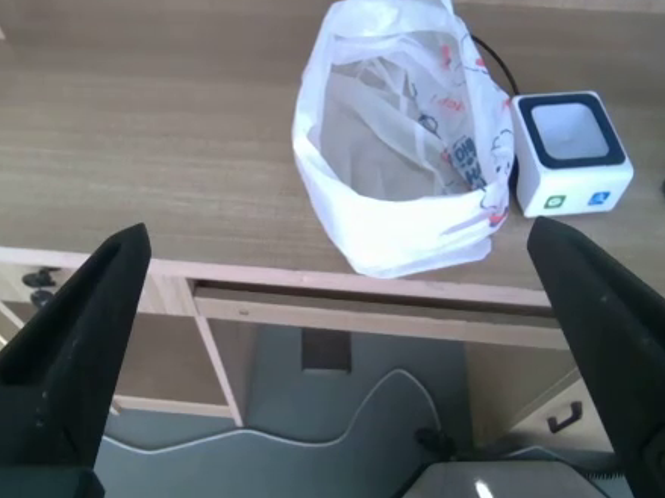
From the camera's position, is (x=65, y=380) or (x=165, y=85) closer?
(x=65, y=380)

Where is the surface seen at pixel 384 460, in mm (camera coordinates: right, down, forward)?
(101, 428, 1020)

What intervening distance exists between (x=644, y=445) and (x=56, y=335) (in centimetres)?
10.6

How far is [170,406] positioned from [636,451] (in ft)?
3.289

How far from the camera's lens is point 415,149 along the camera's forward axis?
21.47 inches

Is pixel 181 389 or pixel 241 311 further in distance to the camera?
pixel 181 389

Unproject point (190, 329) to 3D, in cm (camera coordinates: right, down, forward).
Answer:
(-29.8, 16.9, 102.9)

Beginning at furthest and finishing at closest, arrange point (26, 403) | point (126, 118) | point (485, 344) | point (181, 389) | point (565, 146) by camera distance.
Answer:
point (485, 344), point (181, 389), point (126, 118), point (565, 146), point (26, 403)

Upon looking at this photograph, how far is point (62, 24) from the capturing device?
25.57 inches

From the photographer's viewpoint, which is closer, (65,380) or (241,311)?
(65,380)

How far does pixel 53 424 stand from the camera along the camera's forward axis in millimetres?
77

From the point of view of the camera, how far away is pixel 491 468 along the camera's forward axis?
0.818 m

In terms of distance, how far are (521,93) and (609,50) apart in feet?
0.522

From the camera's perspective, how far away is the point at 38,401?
74mm

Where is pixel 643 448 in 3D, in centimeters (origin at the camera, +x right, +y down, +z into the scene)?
(5.4, 3.5, 9.2)

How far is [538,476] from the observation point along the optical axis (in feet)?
2.668

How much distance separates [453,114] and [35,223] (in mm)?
440

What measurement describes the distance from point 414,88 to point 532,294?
273mm

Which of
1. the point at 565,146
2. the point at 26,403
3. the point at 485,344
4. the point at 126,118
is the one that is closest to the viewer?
the point at 26,403

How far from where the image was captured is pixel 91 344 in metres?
0.091

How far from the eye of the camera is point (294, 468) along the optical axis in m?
0.998

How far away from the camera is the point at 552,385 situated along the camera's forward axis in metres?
0.739

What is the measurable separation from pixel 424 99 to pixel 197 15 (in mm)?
336
